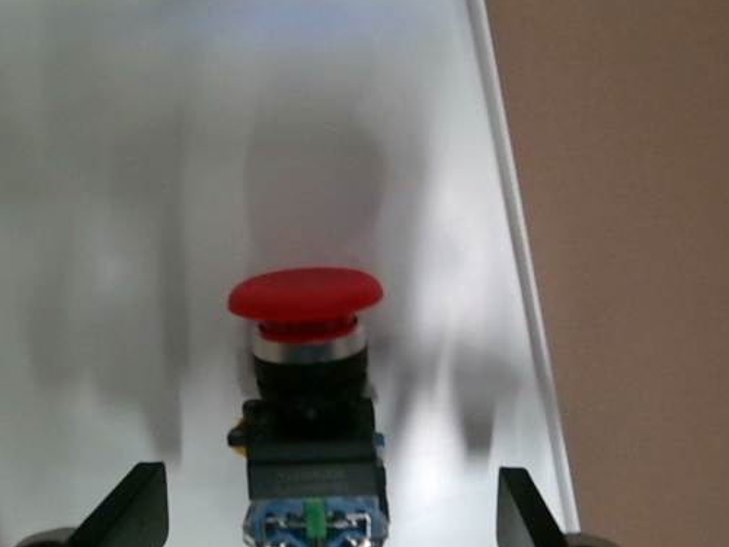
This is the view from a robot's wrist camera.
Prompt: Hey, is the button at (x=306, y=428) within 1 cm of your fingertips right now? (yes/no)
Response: no

